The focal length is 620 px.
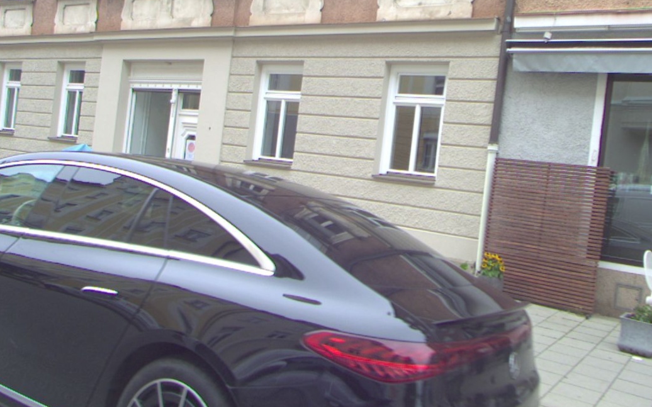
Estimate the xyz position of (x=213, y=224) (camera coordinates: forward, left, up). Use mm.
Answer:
(2798, 504, -87)

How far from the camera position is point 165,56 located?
1277 cm

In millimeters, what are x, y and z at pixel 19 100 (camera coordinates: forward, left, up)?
(15821, 7763, 2507)

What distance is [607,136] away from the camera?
8.09 meters

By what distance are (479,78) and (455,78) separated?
390mm

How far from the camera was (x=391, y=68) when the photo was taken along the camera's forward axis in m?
10.1

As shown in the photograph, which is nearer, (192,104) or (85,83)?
(192,104)

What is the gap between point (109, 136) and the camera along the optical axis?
44.9ft

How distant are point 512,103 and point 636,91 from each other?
123 inches

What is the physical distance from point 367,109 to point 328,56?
48.6 inches

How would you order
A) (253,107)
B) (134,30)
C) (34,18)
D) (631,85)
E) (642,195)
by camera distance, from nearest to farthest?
(642,195), (631,85), (253,107), (134,30), (34,18)

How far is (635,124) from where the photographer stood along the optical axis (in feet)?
42.4

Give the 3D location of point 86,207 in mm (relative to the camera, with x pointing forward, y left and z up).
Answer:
(3509, 1341, -19)

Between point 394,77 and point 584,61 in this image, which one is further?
point 394,77

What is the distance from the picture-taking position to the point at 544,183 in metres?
8.52

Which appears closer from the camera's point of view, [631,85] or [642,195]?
[642,195]

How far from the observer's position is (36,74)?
1547 cm

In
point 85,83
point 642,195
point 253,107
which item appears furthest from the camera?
point 85,83

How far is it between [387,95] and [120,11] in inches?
275

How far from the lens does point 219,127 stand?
38.9ft

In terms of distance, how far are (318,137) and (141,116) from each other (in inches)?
211

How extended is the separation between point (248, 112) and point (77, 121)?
5612 mm

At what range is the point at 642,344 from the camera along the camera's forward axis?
6249 mm
